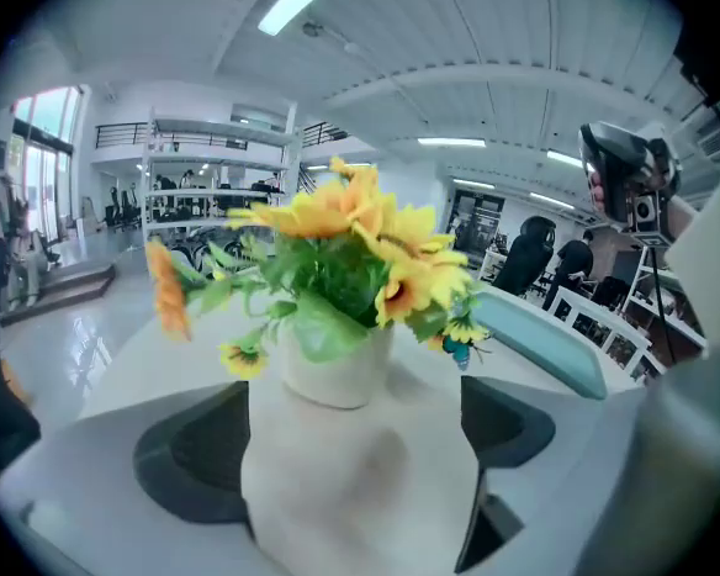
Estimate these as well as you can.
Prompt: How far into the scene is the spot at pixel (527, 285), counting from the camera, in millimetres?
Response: 978 millimetres, roughly.

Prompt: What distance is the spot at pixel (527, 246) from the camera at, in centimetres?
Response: Somewhere near 85.5 centimetres.

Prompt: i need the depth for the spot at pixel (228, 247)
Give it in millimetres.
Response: I'd estimate 1952 millimetres.

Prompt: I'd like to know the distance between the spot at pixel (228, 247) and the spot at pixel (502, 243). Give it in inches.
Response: Estimated: 186.1 inches.

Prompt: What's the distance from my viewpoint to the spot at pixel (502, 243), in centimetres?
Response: I'd estimate 325.5 centimetres.

